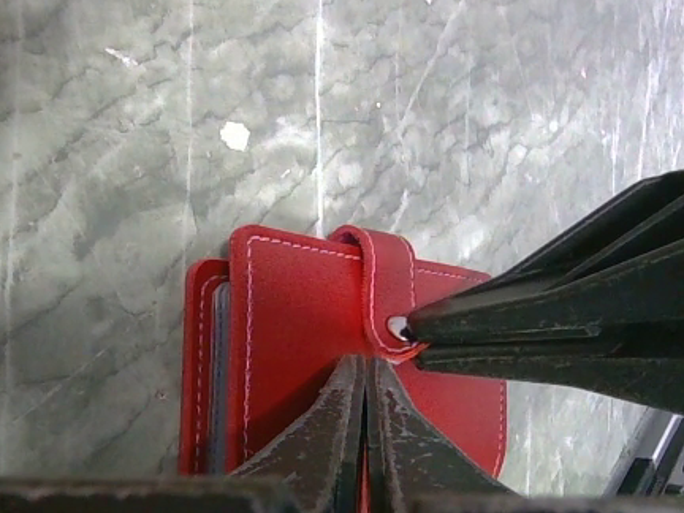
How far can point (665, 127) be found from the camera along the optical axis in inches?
16.33

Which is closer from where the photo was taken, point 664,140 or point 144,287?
point 144,287

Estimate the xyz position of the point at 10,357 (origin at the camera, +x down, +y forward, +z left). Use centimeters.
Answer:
(1.8, 11.0, 5.8)

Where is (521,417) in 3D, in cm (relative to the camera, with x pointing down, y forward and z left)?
(6.7, 25.1, -7.5)

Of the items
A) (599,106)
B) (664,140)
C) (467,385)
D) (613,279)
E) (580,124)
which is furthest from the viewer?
(664,140)

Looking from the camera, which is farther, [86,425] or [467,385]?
[467,385]

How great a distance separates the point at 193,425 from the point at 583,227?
10.7cm

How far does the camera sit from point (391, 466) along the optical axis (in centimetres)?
8.0

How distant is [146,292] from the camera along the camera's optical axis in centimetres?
13.0

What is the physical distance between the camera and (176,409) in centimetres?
13.3

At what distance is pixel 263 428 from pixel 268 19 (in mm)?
98

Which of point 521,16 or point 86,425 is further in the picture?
point 521,16

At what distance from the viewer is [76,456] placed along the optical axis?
11.7 cm

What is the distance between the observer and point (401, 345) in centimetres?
15.7

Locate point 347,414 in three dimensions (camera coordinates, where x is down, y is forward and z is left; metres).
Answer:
(0.027, 0.104, -0.001)

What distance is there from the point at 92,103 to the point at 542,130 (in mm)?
200

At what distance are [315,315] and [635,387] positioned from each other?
7.0 centimetres

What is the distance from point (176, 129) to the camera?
13.6 centimetres

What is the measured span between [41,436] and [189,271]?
43 millimetres

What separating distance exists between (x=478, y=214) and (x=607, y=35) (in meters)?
0.173

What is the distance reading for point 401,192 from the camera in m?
0.194

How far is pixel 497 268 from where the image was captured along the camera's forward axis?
0.237 metres

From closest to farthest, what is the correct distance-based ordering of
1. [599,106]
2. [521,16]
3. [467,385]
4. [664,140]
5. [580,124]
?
[467,385]
[521,16]
[580,124]
[599,106]
[664,140]
